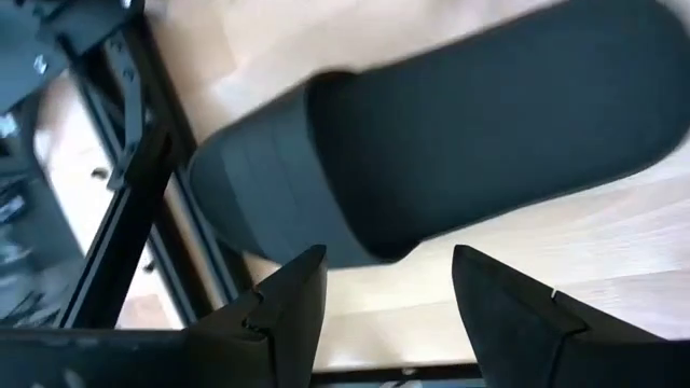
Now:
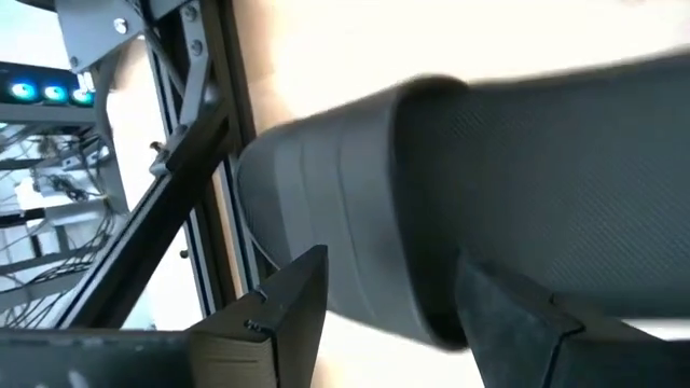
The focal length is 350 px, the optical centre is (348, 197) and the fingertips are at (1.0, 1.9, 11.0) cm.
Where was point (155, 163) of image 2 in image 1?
[112, 180]
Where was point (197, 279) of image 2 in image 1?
[168, 286]
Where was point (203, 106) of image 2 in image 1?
[145, 126]
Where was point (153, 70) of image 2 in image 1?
[85, 103]
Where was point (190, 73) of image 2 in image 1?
[126, 100]
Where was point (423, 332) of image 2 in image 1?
[368, 258]
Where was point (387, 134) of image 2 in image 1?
[306, 118]
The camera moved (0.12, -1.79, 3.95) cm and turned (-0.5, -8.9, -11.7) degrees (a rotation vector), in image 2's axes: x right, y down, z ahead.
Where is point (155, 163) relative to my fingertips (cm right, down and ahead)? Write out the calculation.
Same point in image 1: (112, 180)
Lens distortion: small
Without the rotation = (112, 180) rotated by (0.5, 8.9, 11.7) degrees = (191, 140)
Shift in x = 191 − 155 = 36 px
Pixels from centre = 191 − 348 = -157 px
Depth = (focal length × move right − pixels from centre × move ahead) / shift = (350 × 0.12 − (-157) × 3.95) / 36 = (42 − (-620.15)) / 36 = 662.15 / 36 = 18.4 cm
Right of the camera = (x − centre x) × depth / focal length = (155 − 348) × 18.4 / 350 = -10.1 cm
Down from the camera = (y − centre y) × depth / focal length = (163 − 197) × 18.4 / 350 = -1.8 cm
From the fingertips = (right, down, depth) − fingertips = (-10.1, -1.8, 18.4) − (1.0, 1.9, 11.0) = (-11.1, -3.7, 7.4) cm
Between the fingers? no
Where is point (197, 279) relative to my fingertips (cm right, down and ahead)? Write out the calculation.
Same point in image 1: (168, 286)
Lens distortion: small
Without the rotation = (168, 286) rotated by (0.5, 8.9, 11.7) degrees = (219, 247)
Shift in y = 247 − 279 = -32 px
Pixels from centre = 247 − 197 = 50 px
Depth = (focal length × move down − pixels from centre × move ahead) / shift = (350 × (-1.79) − 50 × 3.95) / (-32) = (-626.5 − 197.5) / (-32) = -824 / (-32) = 25.8 cm
Right of the camera = (x − centre x) × depth / focal length = (197 − 348) × 25.8 / 350 = -11.1 cm
Down from the camera = (y − centre y) × depth / focal length = (279 − 197) × 25.8 / 350 = 6.0 cm
From the fingertips = (right, down, depth) − fingertips = (-11.1, 6.0, 25.8) − (1.0, 1.9, 11.0) = (-12.1, 4.1, 14.8) cm
Between the fingers? no
